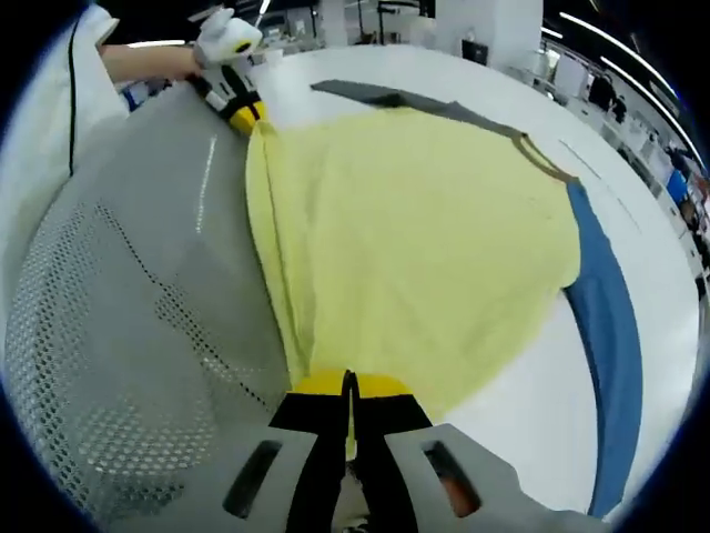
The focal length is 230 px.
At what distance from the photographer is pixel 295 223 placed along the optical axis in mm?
194

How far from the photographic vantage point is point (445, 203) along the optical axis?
19.5 cm

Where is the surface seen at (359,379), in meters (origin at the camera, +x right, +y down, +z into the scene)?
(0.004, 0.050, 0.096)

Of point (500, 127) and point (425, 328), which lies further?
point (500, 127)

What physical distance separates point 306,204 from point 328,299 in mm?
95

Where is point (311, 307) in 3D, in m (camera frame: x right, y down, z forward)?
(-0.026, 0.027, 0.154)

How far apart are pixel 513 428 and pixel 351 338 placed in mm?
127

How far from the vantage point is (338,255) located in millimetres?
173

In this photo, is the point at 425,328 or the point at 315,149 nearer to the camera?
the point at 425,328

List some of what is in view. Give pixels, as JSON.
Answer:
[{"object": "long blue band", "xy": [608, 366]}]

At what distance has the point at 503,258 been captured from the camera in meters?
0.16

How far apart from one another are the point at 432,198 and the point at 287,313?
15.7 cm

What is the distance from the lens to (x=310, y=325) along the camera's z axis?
0.15 m

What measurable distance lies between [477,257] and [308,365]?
14.4cm

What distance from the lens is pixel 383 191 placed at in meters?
0.21

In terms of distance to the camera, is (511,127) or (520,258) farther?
(511,127)

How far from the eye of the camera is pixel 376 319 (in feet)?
0.48

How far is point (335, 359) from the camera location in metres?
0.13
